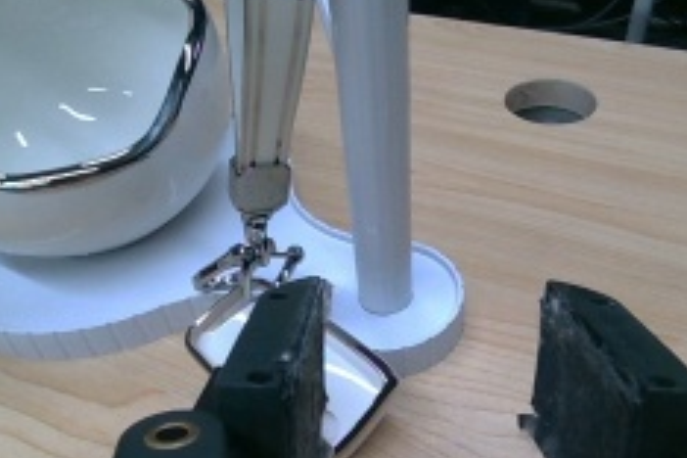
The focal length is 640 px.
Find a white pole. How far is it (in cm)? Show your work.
Pixel: (371, 136)
Edges: (346, 138), (410, 137)
Apparent size = √((410 − 346)² + (138 − 137)²) = 64 px
Physical size ≈ 1.8 cm
Depth = focal length × physical size / apparent size = 640 × 1.8 / 64 = 18.0 cm
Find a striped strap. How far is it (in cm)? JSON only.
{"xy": [265, 60], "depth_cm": 15.9}
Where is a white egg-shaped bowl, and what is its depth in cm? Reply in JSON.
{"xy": [24, 92], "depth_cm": 27.2}
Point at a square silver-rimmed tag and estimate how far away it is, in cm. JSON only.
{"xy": [353, 391], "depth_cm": 20.0}
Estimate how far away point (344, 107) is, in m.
0.175
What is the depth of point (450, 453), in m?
0.207
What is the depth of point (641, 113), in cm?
34.0
